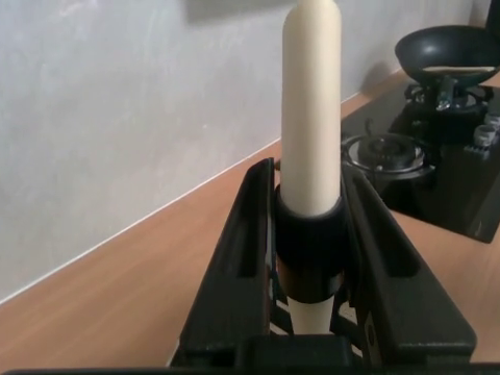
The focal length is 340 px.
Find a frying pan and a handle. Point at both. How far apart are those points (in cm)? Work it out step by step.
Frying pan: at (454, 46), depth ~ 96.5 cm
Handle: at (448, 86), depth ~ 79.1 cm
Difference in the image plane ~ 20.2 cm
Depth difference = 96.5 - 79.1 = 17.4 cm
Straight-line distance = sqrt(difference in the image plane**2 + depth difference**2) = sqrt(20.2**2 + 17.4**2) = 26.7 cm
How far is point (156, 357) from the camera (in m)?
0.375
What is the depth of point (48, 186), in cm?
47.6
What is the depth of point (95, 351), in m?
0.386
